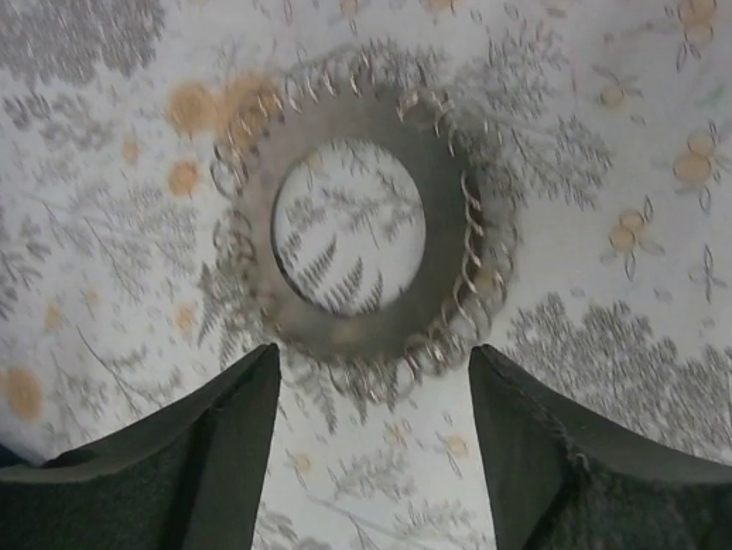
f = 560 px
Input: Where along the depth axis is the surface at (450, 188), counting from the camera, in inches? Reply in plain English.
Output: The distance between the lens and the surface at (450, 188) is 10.0 in.
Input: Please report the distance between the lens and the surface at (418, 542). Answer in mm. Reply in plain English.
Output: Measured from the camera, the surface at (418, 542) is 271 mm away.
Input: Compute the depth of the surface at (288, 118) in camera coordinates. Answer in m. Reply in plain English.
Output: The z-distance from the camera to the surface at (288, 118) is 0.288 m.
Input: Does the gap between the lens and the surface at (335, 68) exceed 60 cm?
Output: No
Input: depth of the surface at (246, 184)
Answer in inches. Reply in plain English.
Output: Measured from the camera, the surface at (246, 184) is 11.9 in away.
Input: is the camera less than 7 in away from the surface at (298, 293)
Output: No
